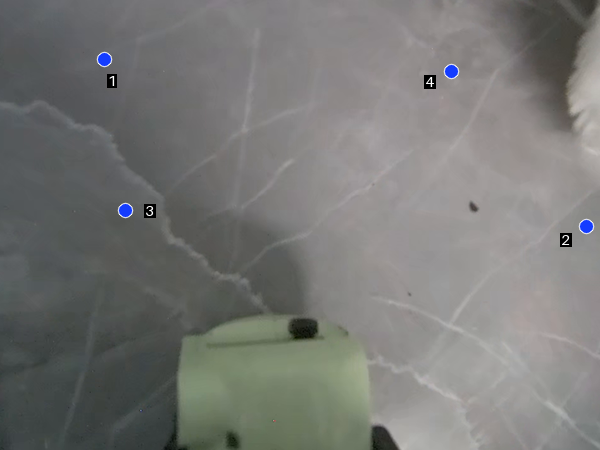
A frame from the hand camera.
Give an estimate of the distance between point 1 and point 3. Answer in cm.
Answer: 2.9
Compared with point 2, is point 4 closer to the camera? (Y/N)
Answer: Y
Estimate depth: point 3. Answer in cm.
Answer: 8.9
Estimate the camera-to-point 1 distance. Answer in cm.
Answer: 8.4
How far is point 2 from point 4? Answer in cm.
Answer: 6.6
